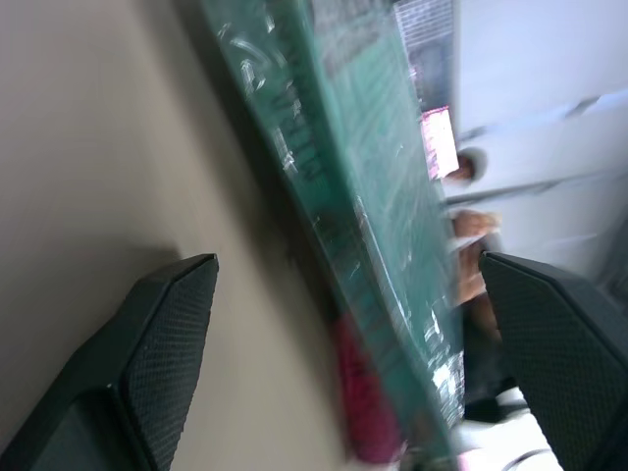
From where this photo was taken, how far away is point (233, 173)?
About 12.5 centimetres from the camera.
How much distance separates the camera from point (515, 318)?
That's 8.5 centimetres.
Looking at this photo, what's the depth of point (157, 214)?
9.1 centimetres or so.
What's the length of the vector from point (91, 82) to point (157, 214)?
The distance is about 3.1 centimetres.
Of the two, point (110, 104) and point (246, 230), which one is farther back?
Point (246, 230).
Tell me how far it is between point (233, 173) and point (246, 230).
Close to 1.9 centimetres.
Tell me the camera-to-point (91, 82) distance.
7.8 centimetres.
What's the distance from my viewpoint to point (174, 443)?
It's about 7.1 centimetres away.
